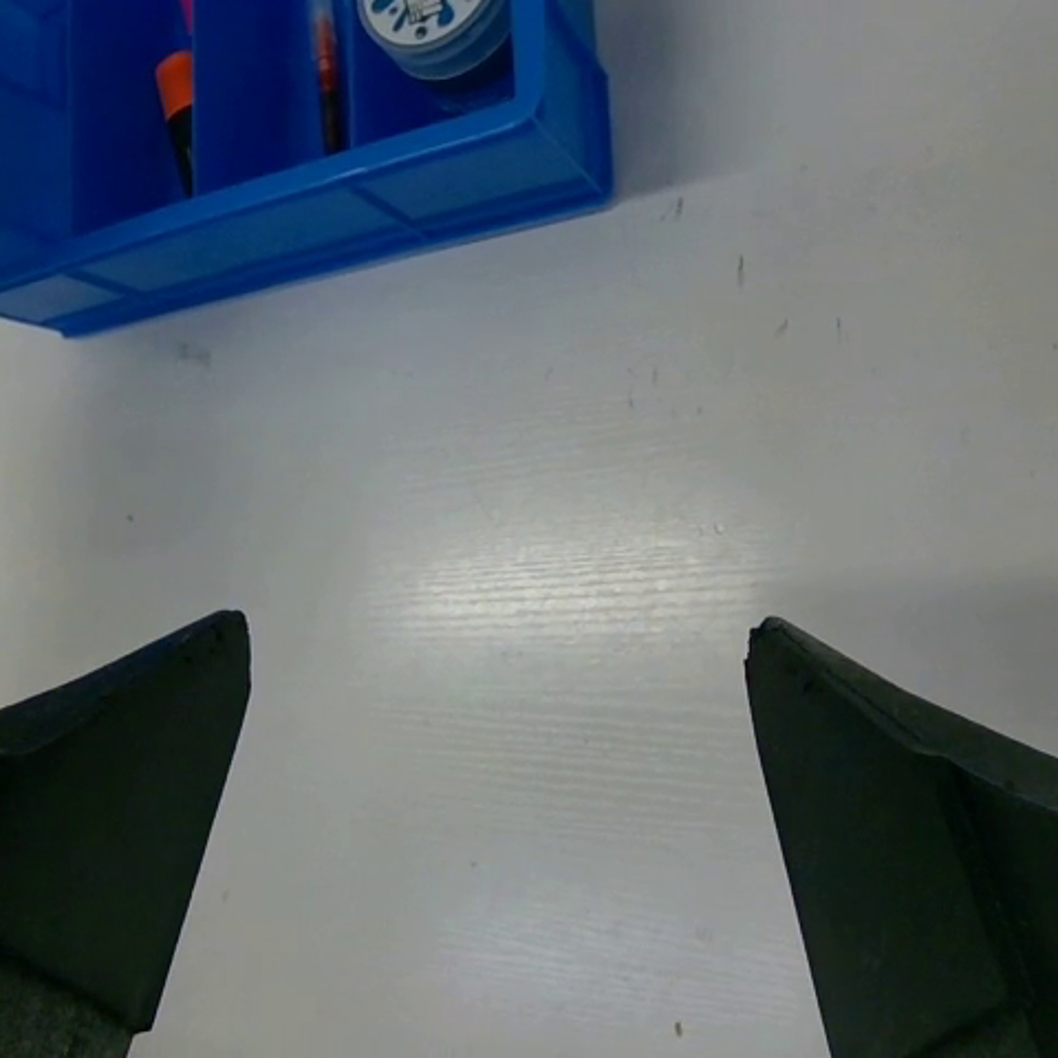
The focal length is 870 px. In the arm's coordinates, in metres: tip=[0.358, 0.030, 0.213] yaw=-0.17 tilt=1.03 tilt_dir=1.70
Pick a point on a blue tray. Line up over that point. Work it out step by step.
Blue tray: pixel (84, 243)
Spot straight below the gripper: (749, 614)
Gap right in the image ≈ -0.257 m
Gap up in the image ≈ 0.157 m
Image right, in the arm's axes = (cos(yaw), sin(yaw)) = (cos(-0.17), sin(-0.17)) = (0.986, -0.169)
Image up, in the arm's axes = (-sin(yaw), cos(yaw)) = (0.169, 0.986)
Move = gap right × image right + gap up × image up = -0.257 × (0.986, -0.169) + 0.157 × (0.169, 0.986) = (-0.227, 0.198) m
Target = tip + move = (0.358, 0.030) + (-0.227, 0.198) = (0.131, 0.228) m
Distance to move = √((-0.227)² + 0.198²) = 0.301 m
Lined up before moving (within 0.02 m)? 0.301 ≥ 0.02, so no
